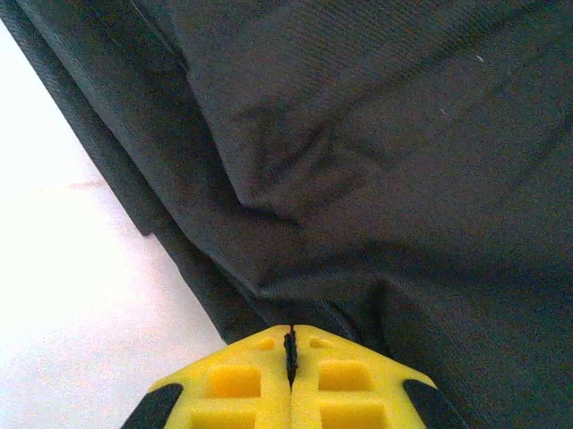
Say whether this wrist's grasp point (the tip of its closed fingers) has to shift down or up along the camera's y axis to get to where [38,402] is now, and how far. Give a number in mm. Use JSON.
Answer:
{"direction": "down", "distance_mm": 29}

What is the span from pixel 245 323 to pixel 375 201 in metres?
0.067

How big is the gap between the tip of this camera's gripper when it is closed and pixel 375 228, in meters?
0.045

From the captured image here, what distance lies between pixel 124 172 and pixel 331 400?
0.361ft

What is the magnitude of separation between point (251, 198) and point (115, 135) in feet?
0.186

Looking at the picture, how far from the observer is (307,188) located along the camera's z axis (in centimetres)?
11.4

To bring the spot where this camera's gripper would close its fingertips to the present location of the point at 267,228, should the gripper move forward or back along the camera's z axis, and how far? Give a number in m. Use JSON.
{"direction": "forward", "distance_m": 0.024}

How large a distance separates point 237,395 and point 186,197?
68mm

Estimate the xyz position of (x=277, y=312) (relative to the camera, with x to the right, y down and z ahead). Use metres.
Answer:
(-0.003, 0.035, 0.125)

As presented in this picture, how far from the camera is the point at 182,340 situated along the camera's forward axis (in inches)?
5.20

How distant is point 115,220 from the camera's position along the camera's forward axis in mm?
133

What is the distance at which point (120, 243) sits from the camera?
0.132 metres

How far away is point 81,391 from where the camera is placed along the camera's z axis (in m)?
0.121

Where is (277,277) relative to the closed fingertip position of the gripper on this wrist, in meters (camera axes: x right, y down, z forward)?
(-0.005, -0.014, 0.022)

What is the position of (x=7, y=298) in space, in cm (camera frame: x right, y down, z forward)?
(-9.7, 2.9, 12.0)

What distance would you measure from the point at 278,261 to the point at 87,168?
82mm

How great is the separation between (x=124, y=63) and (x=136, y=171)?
3.8 cm

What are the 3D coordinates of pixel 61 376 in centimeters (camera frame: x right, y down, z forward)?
(-7.8, 5.7, 12.1)

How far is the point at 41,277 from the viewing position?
124 millimetres

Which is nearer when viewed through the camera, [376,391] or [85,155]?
[376,391]

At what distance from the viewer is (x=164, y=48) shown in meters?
0.126

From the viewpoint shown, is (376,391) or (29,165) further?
(29,165)

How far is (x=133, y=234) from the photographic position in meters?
0.134

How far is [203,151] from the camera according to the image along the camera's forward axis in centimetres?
12.6

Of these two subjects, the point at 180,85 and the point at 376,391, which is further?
the point at 180,85
